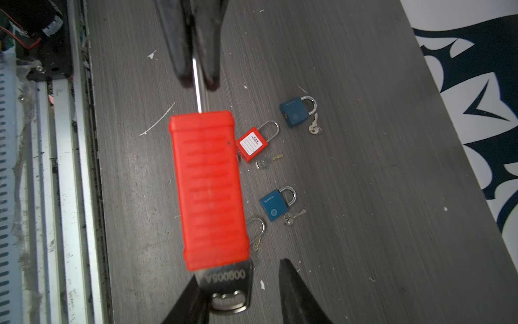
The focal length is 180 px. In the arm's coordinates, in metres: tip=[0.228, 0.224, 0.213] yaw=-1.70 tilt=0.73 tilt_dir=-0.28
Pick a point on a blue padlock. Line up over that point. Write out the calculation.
Blue padlock: pixel (276, 207)
Going straight down, the gripper lands at: (245, 266)
Error right in the image ≈ 0.075 m
Error up in the image ≈ 0.033 m
Image right, in the arm's axes = (cos(yaw), sin(yaw)) = (cos(-1.70), sin(-1.70)) = (-0.129, -0.992)
Image up, in the arm's axes = (-sin(yaw), cos(yaw)) = (0.992, -0.129)
Move = error right * image right + error up * image up = 0.075 * (-0.129, -0.992) + 0.033 * (0.992, -0.129) = (0.023, -0.079) m
Target = tip + move = (0.228, 0.224) + (0.023, -0.079) = (0.251, 0.145) m
Length of the move = sqrt(0.023^2 + (-0.079)^2) = 0.082 m
Lined up before moving (within 0.02 m)? 0.082 >= 0.02, so no
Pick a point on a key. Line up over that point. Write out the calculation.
Key: pixel (263, 162)
Going straight down, the gripper lands at: (245, 266)
Error right in the image ≈ 0.058 m
Error up in the image ≈ 0.105 m
Image right, in the arm's axes = (cos(yaw), sin(yaw)) = (cos(-1.70), sin(-1.70)) = (-0.129, -0.992)
Image up, in the arm's axes = (-sin(yaw), cos(yaw)) = (0.992, -0.129)
Move = error right * image right + error up * image up = 0.058 * (-0.129, -0.992) + 0.105 * (0.992, -0.129) = (0.097, -0.071) m
Target = tip + move = (0.228, 0.224) + (0.097, -0.071) = (0.325, 0.153) m
Length of the move = sqrt(0.097^2 + (-0.071)^2) = 0.120 m
Lined up before moving (within 0.02 m)? 0.120 >= 0.02, so no
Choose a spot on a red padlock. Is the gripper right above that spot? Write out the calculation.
Red padlock: pixel (251, 143)
Going straight down, the gripper lands at: (245, 266)
Error right in the image ≈ 0.033 m
Error up in the image ≈ 0.131 m
Image right, in the arm's axes = (cos(yaw), sin(yaw)) = (cos(-1.70), sin(-1.70)) = (-0.129, -0.992)
Image up, in the arm's axes = (-sin(yaw), cos(yaw)) = (0.992, -0.129)
Move = error right * image right + error up * image up = 0.033 * (-0.129, -0.992) + 0.131 * (0.992, -0.129) = (0.126, -0.050) m
Target = tip + move = (0.228, 0.224) + (0.126, -0.050) = (0.354, 0.174) m
Length of the move = sqrt(0.126^2 + (-0.050)^2) = 0.136 m
Lined up (within 0.02 m)? 0.136 >= 0.02, so no
